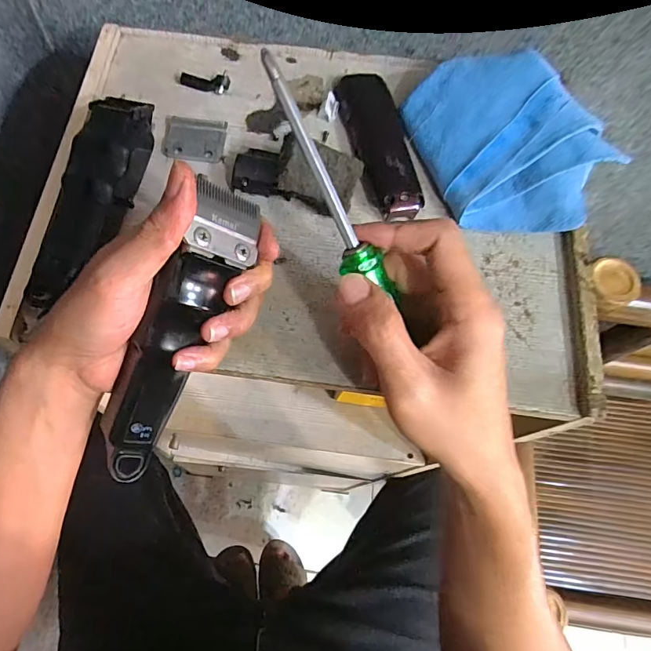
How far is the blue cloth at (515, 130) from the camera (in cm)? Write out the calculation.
Endpoints: (439, 64), (582, 226)
Actual size ≈ 15.5 cm
Apparent size = sqrt((582 - 439)^2 + (226 - 64)^2) = 216 px
Focal length ≈ 450 px
Distance = focal length * actual size / apparent size = 450 * 15.5 / 216 = 32.3 cm
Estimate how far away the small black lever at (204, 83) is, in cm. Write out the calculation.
Endpoints: (178, 82), (230, 84)
Actual size ≈ 4.3 cm
Apparent size = sqrt((230 - 178)^2 + (84 - 82)^2) = 52 px
Distance = focal length * actual size / apparent size = 450 * 4.3 / 52 = 37.2 cm
